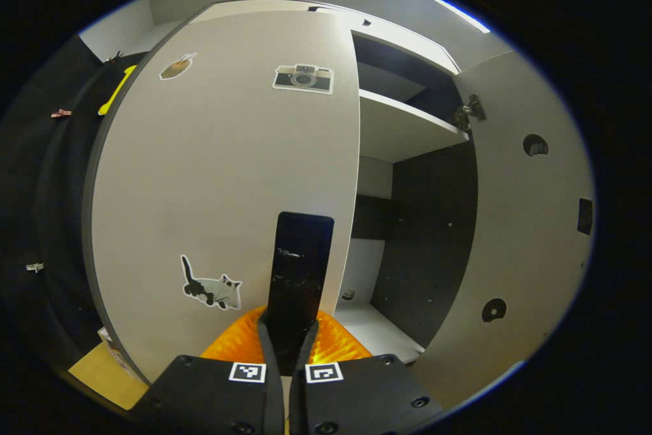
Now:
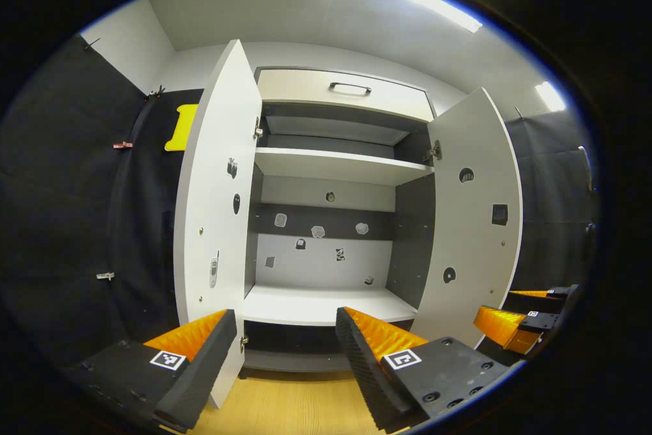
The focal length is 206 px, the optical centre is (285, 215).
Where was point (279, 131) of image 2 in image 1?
hidden
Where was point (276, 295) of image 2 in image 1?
hidden
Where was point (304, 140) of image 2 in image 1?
hidden
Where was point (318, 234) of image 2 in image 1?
hidden
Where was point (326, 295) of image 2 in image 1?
hidden
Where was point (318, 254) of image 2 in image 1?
hidden
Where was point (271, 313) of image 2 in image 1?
hidden
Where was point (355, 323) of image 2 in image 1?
on the gripper
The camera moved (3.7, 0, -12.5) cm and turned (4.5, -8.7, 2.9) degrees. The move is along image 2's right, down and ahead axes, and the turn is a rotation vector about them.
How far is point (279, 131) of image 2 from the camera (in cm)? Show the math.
In image 1: hidden, so can't triangulate
Estimated depth ≈ 61.9 cm
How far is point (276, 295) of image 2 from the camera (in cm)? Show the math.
In image 1: hidden, so can't triangulate
Estimated depth ≈ 54.7 cm
